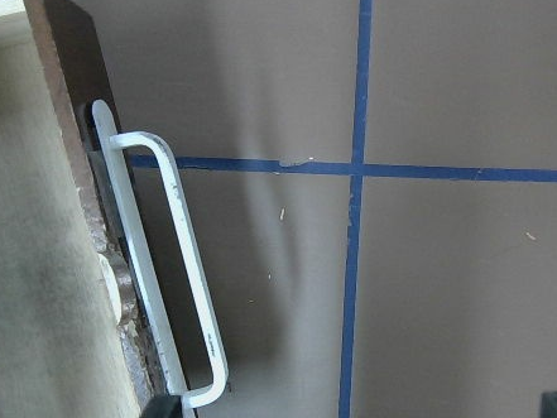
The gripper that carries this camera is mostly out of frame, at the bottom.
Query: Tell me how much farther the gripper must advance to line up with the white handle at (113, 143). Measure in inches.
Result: Still 7.2 inches.
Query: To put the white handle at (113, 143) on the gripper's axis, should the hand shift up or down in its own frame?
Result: It's up.
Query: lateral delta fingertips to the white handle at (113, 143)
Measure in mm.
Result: Estimate: 130 millimetres left.
